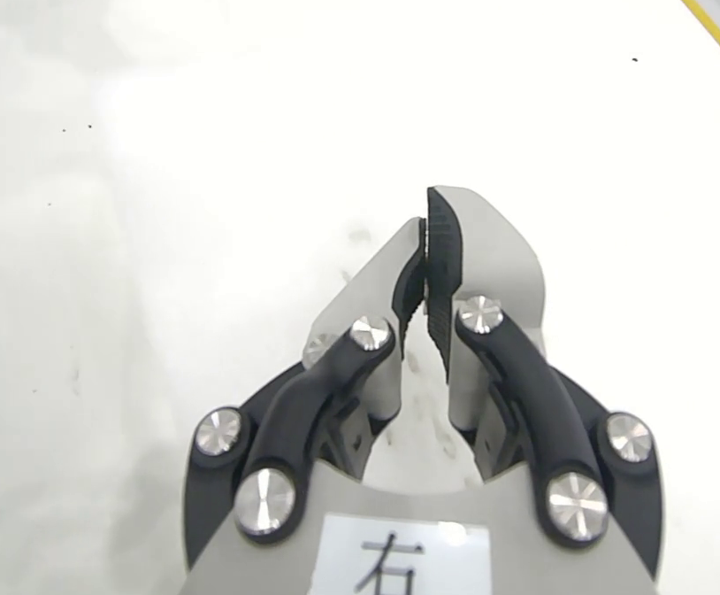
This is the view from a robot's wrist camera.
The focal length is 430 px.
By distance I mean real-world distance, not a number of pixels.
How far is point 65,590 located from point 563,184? 9.9 inches
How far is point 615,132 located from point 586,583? 9.5 inches
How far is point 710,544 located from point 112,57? 13.6 inches
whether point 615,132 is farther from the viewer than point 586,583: yes
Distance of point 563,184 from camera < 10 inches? yes
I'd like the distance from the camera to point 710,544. 6.3 inches
